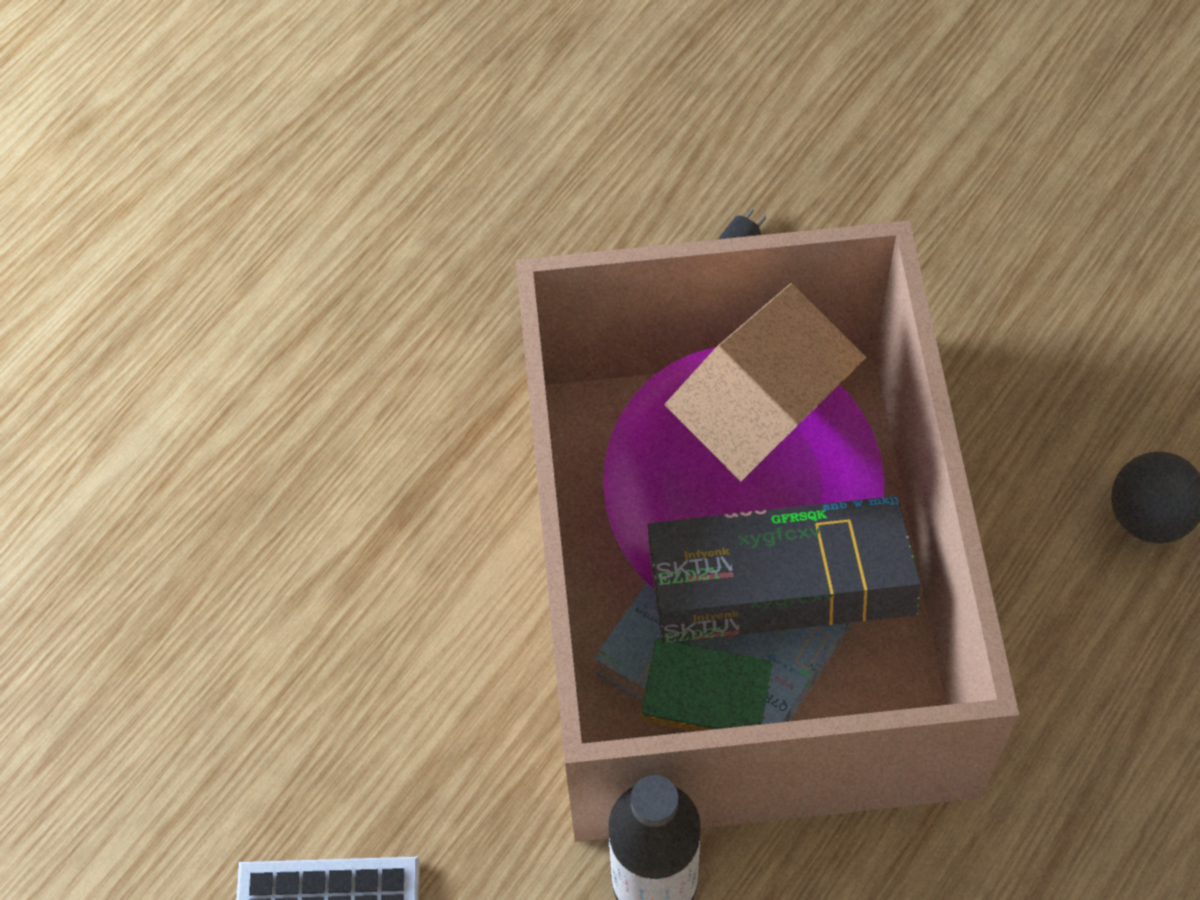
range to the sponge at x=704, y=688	4.5 ft
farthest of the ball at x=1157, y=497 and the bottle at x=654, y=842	the ball
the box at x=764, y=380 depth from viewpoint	4.4 ft
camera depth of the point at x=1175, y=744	4.7 ft
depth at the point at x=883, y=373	5.1 ft
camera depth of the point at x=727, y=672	4.5 ft
